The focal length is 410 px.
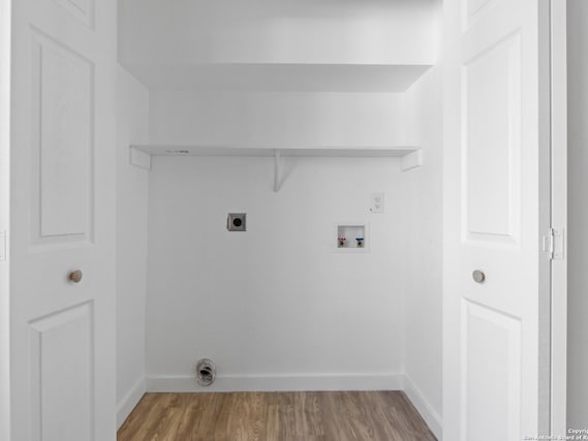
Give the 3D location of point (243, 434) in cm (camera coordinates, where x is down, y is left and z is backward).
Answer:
(103, 24, -198)

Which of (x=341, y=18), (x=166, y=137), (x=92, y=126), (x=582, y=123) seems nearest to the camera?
(x=582, y=123)

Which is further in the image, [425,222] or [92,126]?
[425,222]

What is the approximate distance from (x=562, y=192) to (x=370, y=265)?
63.9 inches

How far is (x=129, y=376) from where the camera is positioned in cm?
217

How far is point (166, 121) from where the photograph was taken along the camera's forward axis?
2409mm

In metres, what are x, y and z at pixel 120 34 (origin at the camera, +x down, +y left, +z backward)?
(-0.89, 0.83, -1.94)

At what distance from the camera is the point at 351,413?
7.21 feet

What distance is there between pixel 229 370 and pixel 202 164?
124cm

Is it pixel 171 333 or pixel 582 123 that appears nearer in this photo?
pixel 582 123

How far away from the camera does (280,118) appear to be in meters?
2.46

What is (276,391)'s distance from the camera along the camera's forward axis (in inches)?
96.3

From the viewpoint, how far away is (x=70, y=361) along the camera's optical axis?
48.1 inches

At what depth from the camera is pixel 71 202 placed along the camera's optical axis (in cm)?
122

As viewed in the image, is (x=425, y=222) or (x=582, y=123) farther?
(x=425, y=222)

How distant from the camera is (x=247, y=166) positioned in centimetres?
247

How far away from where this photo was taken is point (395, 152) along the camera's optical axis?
7.68ft

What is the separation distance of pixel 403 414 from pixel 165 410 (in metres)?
1.27

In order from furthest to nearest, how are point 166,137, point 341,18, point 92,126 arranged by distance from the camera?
point 166,137
point 341,18
point 92,126

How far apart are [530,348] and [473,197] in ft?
1.45

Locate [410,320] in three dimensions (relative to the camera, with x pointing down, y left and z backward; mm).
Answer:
(579, -673, -2403)

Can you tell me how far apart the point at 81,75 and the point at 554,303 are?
1.44 meters

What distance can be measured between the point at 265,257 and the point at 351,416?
984mm
